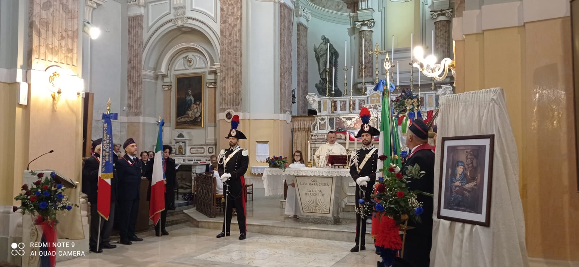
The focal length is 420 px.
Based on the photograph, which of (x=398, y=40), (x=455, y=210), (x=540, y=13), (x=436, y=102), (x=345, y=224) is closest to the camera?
(x=455, y=210)

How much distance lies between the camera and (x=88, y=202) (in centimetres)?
694

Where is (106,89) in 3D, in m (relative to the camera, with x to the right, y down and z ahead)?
(-6.20, -1.50, 14.36)

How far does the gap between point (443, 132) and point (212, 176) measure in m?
6.38

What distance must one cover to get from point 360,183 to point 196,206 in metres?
5.34

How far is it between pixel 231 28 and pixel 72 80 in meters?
7.80

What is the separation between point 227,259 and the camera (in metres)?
6.14

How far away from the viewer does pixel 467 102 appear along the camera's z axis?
3.56 meters

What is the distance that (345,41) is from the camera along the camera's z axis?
1870 cm

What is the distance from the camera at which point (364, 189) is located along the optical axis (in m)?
6.53

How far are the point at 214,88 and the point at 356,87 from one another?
6.55 metres

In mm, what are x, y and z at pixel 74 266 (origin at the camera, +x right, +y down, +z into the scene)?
(-2949, 1823, 5820)

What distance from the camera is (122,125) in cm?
1516

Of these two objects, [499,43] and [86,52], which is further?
[86,52]

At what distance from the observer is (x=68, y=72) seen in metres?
6.45

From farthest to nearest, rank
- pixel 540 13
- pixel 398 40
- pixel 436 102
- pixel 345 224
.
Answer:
pixel 398 40
pixel 436 102
pixel 345 224
pixel 540 13

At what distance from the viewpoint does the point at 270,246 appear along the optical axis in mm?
7113

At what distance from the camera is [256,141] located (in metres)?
13.6

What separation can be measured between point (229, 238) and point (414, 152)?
459 cm

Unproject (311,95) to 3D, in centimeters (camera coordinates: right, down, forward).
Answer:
(71, -122, 1361)

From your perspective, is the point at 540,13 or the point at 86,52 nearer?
the point at 540,13

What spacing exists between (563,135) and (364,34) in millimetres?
14665

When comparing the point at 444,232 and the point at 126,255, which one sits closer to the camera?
the point at 444,232
